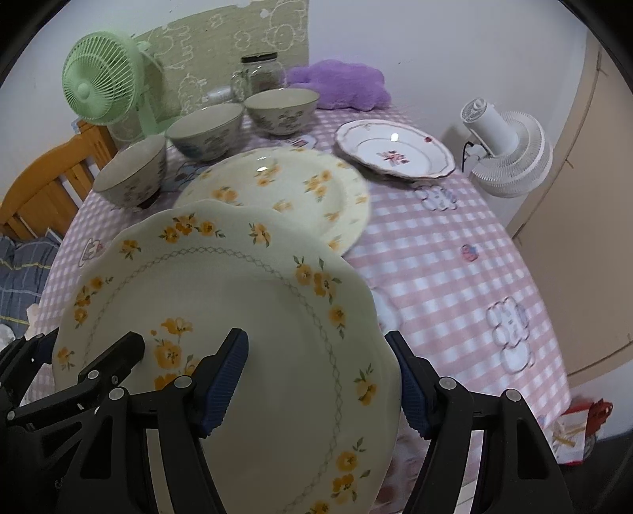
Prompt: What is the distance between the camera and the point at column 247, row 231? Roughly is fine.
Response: 13 centimeters from the camera.

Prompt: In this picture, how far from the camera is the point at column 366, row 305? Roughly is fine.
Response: Looks like 10 centimeters.

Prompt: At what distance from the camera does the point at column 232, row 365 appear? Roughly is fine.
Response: Close to 9 centimeters.

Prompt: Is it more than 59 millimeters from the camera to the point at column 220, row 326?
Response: Yes.

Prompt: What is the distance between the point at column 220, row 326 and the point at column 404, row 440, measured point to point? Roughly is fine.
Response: The distance is about 15 centimeters.

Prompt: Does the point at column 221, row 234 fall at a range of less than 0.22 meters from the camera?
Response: Yes.

